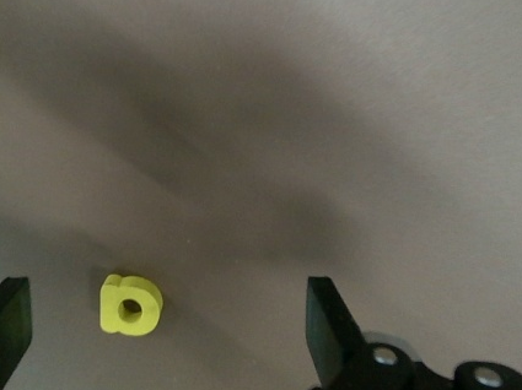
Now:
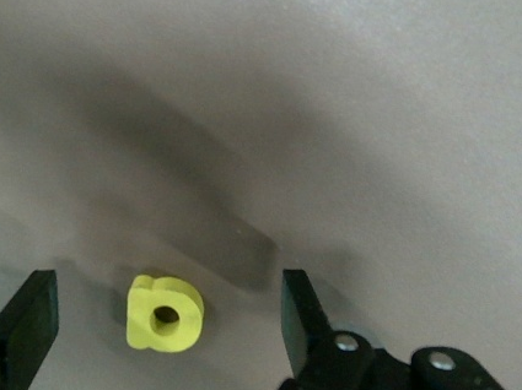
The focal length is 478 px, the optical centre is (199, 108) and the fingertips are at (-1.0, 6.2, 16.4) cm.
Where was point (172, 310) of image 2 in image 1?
[136, 302]
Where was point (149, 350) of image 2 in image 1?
[118, 333]
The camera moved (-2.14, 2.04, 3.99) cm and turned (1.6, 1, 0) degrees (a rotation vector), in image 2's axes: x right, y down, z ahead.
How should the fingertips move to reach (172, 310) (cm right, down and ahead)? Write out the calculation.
Match in image 1: (136, 302)
Lens distortion: small
Without the rotation = (136, 302) rotated by (-1.6, -1, 0) degrees = (127, 318)
Disparity in x = 127 - 172 = -45 px
Pixels from centre = 127 - 199 = -72 px
Depth = (focal length · move right - pixels from centre · move ahead) / disparity = (478 · (-2.14) - (-72) · 3.99) / (-45) = (-1022.92 - (-287.28)) / (-45) = -735.64 / (-45) = 16.3 cm
Right of the camera = (x - centre x) · depth / focal length = (172 - 199) · 16.3 / 478 = -0.9 cm
Down from the camera = (y - centre y) · depth / focal length = (310 - 108) · 16.3 / 478 = 6.9 cm
Offset = (right, down, depth) - fingertips = (-0.9, 6.9, 16.3) - (-1.0, 6.2, 16.4) = (0.1, 0.7, -0.1) cm
Between the fingers? yes
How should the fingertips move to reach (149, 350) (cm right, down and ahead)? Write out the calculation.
Match in image 1: (118, 333)
Lens distortion: small
Without the rotation = (118, 333) rotated by (-1.6, -1, 0) degrees = (108, 350)
Disparity in x = 108 - 149 = -41 px
Pixels from centre = 108 - 199 = -91 px
Depth = (focal length · move right - pixels from centre · move ahead) / disparity = (478 · (-2.14) - (-91) · 3.99) / (-41) = (-1022.92 - (-363.09)) / (-41) = -659.83 / (-41) = 16.1 cm
Right of the camera = (x - centre x) · depth / focal length = (149 - 199) · 16.1 / 478 = -1.7 cm
Down from the camera = (y - centre y) · depth / focal length = (350 - 108) · 16.1 / 478 = 8.2 cm
Offset = (right, down, depth) - fingertips = (-1.7, 8.2, 16.1) - (-1.0, 6.2, 16.4) = (-0.7, 2.0, -0.3) cm
Between the fingers? no
